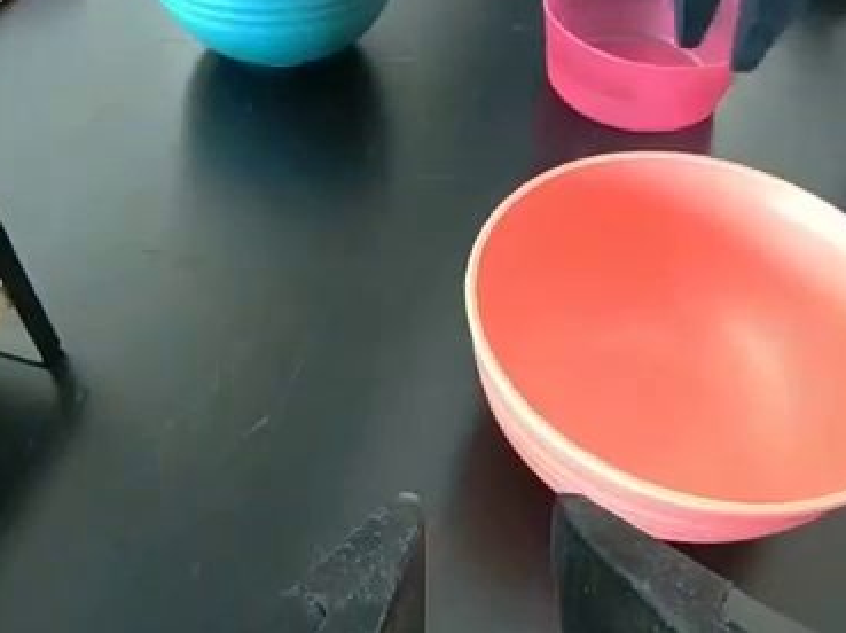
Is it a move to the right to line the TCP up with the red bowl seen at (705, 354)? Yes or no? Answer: Yes.
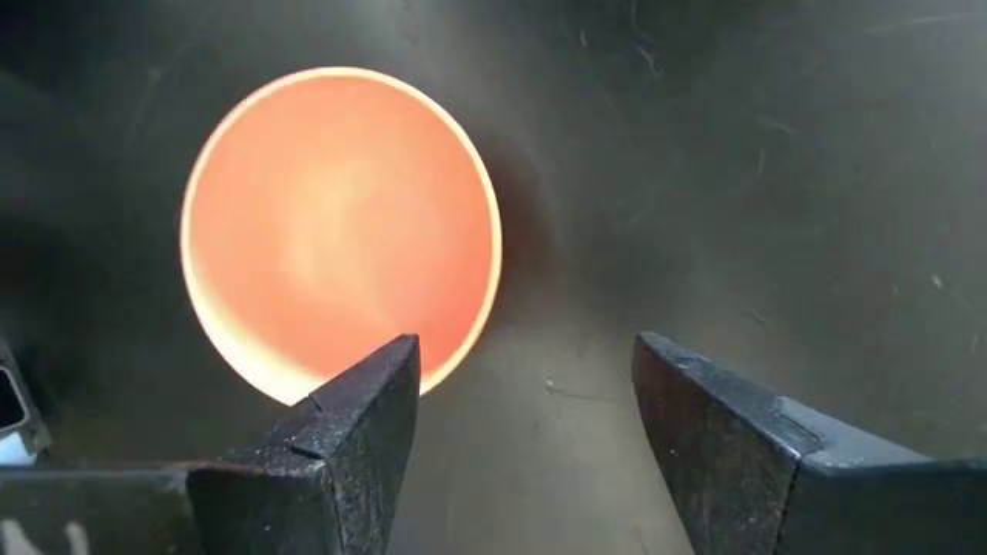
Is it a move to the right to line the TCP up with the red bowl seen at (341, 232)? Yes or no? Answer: No.
